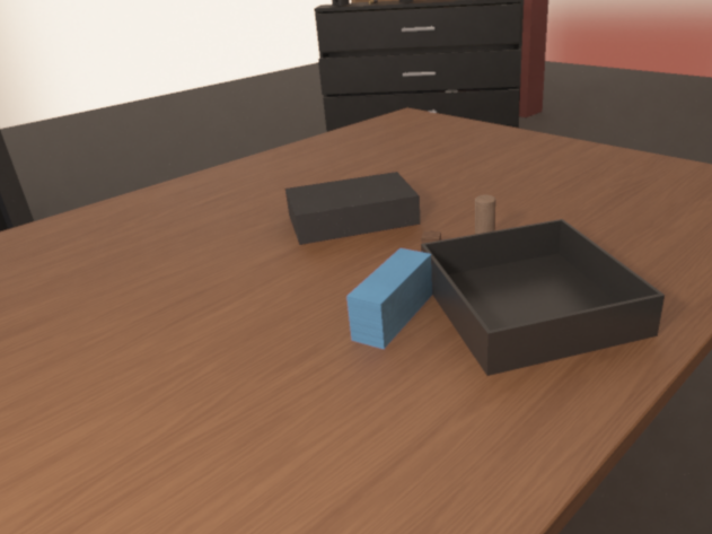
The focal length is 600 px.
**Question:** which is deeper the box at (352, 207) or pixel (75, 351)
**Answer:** the box at (352, 207)

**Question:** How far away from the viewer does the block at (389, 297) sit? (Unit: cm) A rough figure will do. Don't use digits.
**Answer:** seventy-three centimetres

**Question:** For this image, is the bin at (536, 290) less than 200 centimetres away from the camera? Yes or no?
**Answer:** yes

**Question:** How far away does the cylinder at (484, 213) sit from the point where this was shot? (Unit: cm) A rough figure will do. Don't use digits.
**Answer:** ninety-one centimetres

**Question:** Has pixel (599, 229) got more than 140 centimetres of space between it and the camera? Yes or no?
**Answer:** no

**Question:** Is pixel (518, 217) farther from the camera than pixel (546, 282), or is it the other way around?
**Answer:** pixel (518, 217)

